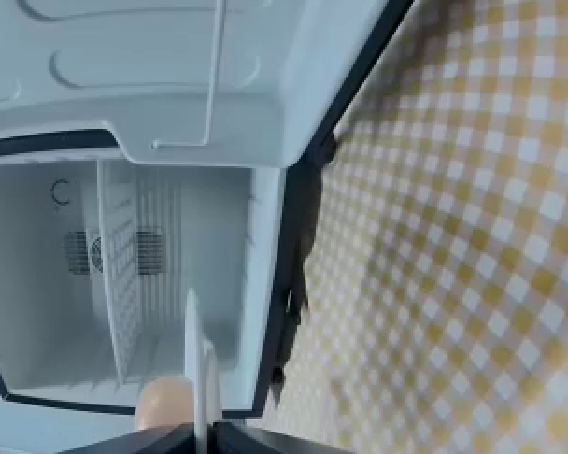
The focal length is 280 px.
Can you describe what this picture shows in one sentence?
A small, pale-coloured fridge or cooler with a slotted divider inside stands open beside a yellow and white checked cloth, with a rounded, peach-coloured object near the gripper at the bottom edge.
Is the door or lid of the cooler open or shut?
It is open, so the inside can be seen.
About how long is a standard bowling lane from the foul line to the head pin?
About 18 metres (60 feet)
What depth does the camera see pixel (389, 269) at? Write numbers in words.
Eight inches.
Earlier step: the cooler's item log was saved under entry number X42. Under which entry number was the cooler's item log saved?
It was saved under entry number X42.
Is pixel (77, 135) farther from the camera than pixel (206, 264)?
No.
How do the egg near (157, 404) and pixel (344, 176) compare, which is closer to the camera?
The egg near (157, 404).
